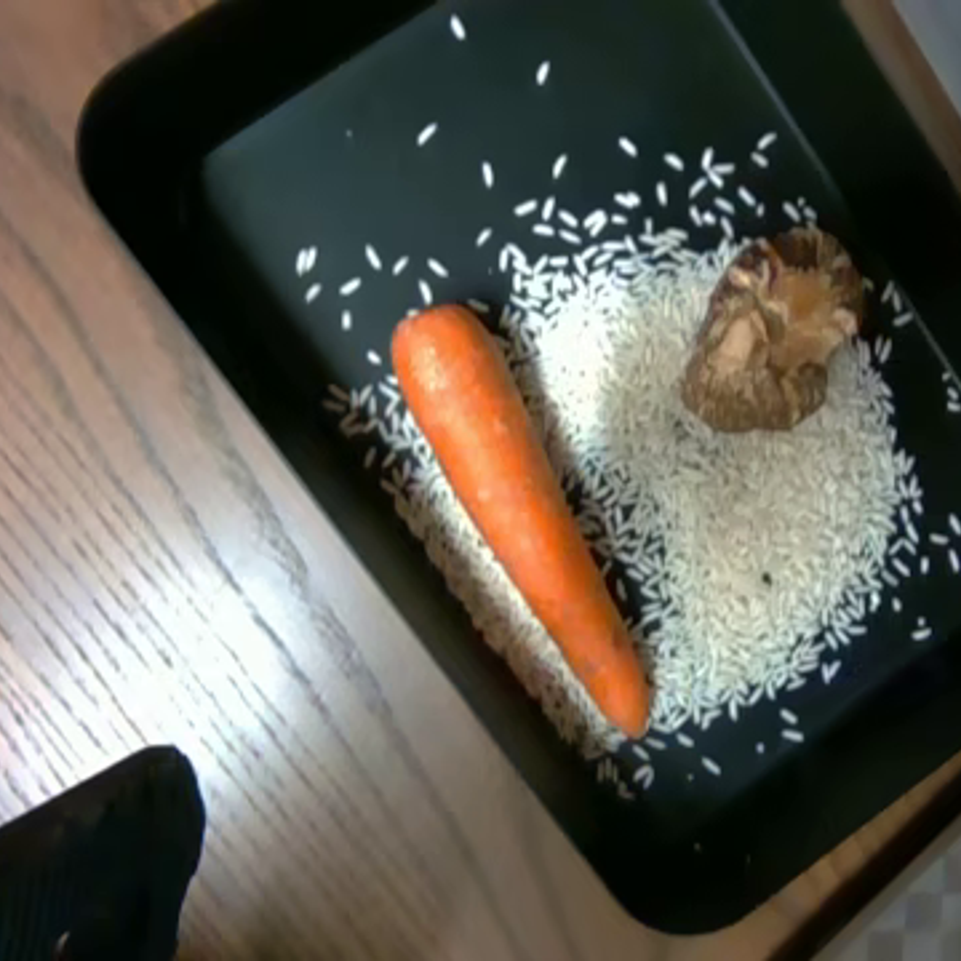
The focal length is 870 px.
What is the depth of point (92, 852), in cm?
7.6
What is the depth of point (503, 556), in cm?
23.9
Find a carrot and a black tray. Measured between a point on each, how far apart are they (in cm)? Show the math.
Carrot: at (455, 375), depth ≈ 22.6 cm
Black tray: at (252, 158), depth ≈ 24.5 cm
Offset in the image plane ≈ 8.9 cm
Depth offset = 24.5 − 22.6 = 1.9 cm
Straight-line distance = √(offset in the image plane² + depth offset²) = √(8.9² + 1.9²) = 9.1 cm
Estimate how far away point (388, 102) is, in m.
0.249
